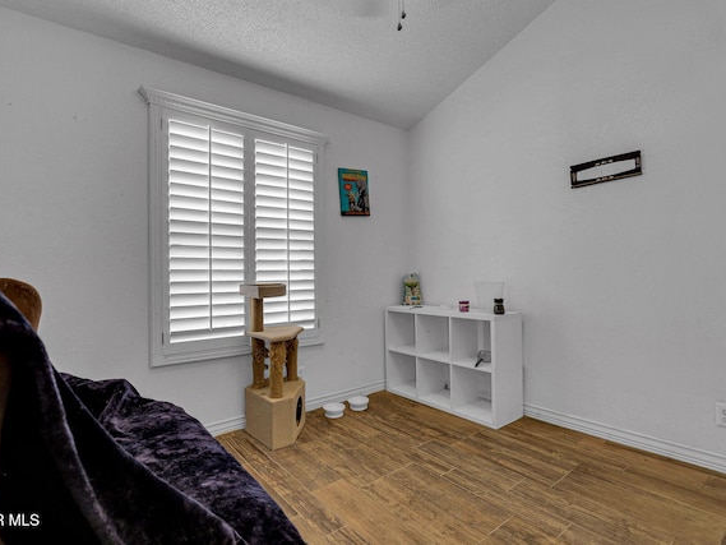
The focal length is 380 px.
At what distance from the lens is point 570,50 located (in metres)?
2.58

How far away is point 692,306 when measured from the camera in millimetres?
2093

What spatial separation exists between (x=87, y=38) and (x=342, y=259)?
2.11 metres

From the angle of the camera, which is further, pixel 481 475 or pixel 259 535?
pixel 481 475

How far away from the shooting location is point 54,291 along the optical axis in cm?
197

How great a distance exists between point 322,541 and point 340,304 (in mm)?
1828

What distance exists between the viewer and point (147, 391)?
2.23m

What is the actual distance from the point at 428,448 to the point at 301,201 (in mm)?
1925

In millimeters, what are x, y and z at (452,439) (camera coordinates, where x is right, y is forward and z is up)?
(571, 2427, -1072)

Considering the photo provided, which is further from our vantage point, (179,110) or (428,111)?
(428,111)

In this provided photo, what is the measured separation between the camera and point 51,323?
1.96 m

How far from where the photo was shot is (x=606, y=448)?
228 centimetres

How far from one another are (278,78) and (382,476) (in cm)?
266

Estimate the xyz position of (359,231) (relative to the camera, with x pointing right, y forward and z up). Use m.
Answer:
(-0.03, 3.28, 0.35)

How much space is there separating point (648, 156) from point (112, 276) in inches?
126

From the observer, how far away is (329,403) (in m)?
2.95

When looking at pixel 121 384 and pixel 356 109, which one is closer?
pixel 121 384

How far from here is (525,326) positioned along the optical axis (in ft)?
9.30

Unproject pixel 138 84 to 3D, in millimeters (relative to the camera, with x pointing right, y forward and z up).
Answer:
(-1346, 2246, 1122)

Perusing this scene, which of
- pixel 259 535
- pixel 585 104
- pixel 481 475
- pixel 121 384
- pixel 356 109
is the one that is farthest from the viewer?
pixel 356 109

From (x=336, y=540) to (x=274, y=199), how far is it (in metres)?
2.08

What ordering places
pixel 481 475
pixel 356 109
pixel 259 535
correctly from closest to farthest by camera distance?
pixel 259 535 → pixel 481 475 → pixel 356 109

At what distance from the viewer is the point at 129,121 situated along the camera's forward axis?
7.25 feet
